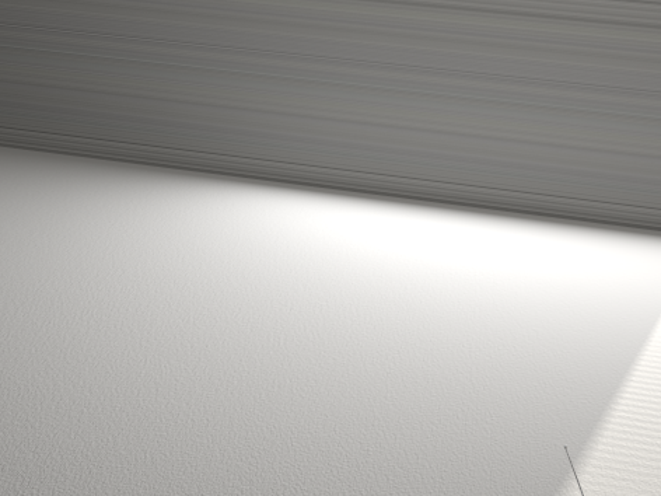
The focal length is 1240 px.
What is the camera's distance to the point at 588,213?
5.51m

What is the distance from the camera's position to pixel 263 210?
16.9 feet

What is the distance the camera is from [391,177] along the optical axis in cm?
558

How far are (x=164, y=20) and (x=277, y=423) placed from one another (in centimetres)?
279

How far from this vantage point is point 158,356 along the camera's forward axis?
11.7ft

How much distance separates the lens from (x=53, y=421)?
308 cm

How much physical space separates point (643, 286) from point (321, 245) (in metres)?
1.17

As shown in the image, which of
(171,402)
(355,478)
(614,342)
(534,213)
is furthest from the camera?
(534,213)

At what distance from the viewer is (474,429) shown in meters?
3.34

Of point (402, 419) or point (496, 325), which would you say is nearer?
point (402, 419)

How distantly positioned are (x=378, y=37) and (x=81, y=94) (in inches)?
55.4

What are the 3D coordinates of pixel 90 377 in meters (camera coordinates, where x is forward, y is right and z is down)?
(3.36, -0.65, 0.35)

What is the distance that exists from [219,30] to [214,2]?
0.42 ft

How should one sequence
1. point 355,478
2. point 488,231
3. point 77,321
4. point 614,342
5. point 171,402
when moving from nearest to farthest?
point 355,478 → point 171,402 → point 77,321 → point 614,342 → point 488,231

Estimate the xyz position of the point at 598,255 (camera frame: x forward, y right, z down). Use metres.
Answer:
(5.03, 1.04, 0.02)

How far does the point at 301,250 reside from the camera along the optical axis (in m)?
4.68

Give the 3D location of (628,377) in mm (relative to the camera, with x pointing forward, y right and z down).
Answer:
(3810, 863, 371)

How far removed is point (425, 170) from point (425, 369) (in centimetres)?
199

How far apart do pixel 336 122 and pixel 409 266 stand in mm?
1140

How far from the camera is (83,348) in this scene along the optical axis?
3547mm

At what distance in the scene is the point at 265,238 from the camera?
4774 millimetres

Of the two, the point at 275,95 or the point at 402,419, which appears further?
the point at 275,95
